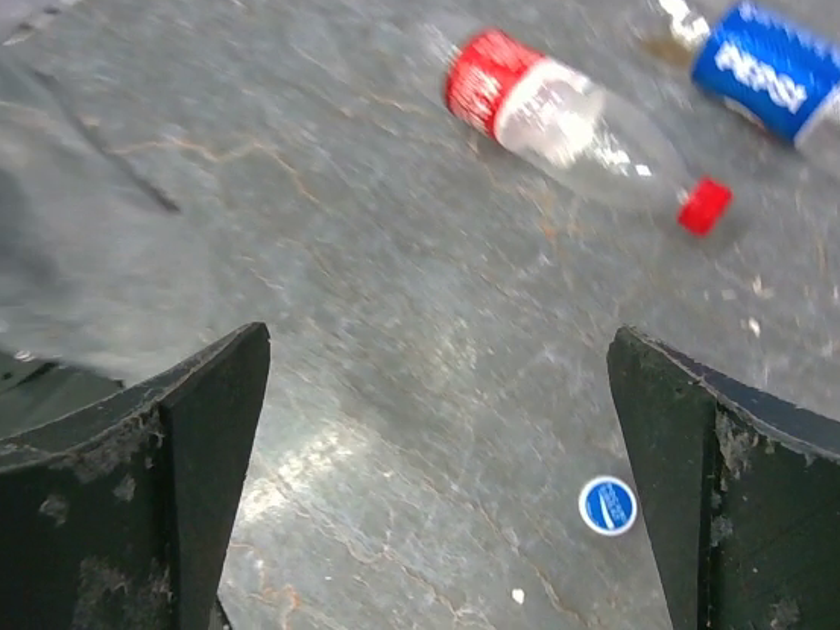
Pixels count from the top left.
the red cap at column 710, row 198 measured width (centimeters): 2.1
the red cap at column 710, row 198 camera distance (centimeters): 33.1
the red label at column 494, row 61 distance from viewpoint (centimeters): 37.0
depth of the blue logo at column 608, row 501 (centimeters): 32.7
